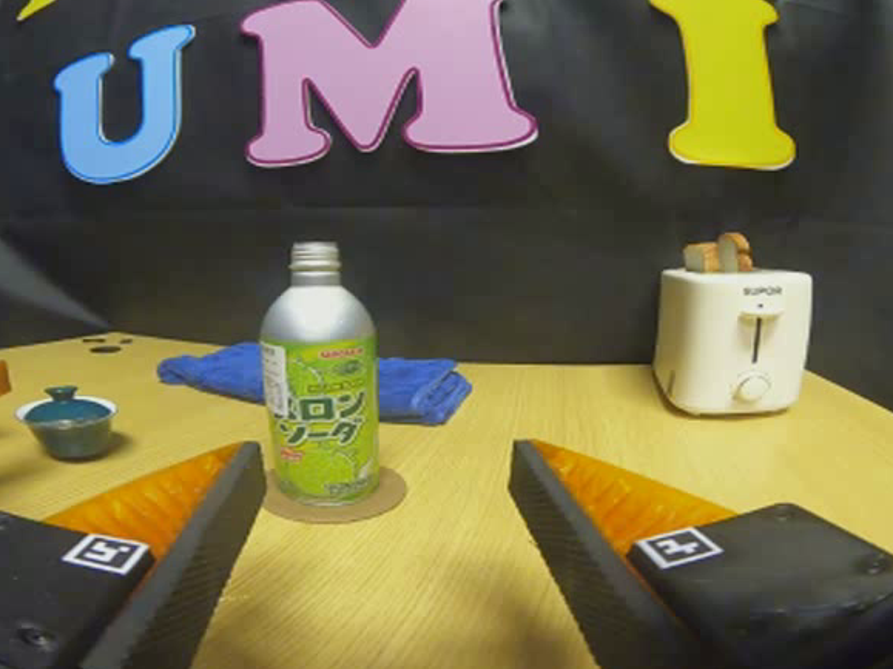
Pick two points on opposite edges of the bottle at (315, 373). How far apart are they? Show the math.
True size ≈ 5.8 cm
Endpoints: (262, 375), (373, 372)
Size in pixels = √((373 - 262)² + (375 - 372)²) = 111 px
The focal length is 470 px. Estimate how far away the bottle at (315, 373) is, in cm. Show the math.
Distance = focal length · true size / size in pixels = 470 · 5.8 / 111 = 24.6 cm
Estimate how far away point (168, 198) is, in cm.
60.4
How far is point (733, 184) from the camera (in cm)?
39.8
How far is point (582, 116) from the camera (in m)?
0.432
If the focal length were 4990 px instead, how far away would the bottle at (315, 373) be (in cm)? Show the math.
Distance = focal length · true size / size in pixels = 4990 · 5.8 / 111 = 260.7 cm
